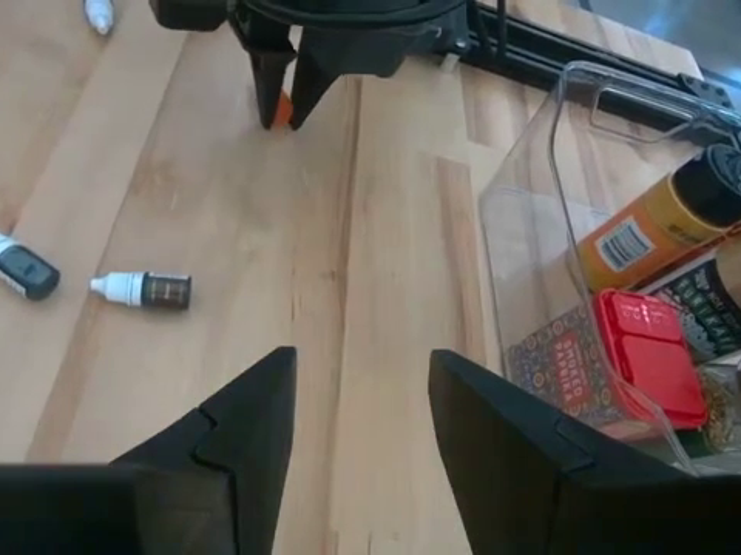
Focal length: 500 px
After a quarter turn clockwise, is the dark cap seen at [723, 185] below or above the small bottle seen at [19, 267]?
Below
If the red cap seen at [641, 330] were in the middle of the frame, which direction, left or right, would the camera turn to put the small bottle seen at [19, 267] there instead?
Left
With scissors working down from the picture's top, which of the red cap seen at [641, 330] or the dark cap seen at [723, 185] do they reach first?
The dark cap
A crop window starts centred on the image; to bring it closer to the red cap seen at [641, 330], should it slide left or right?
Right
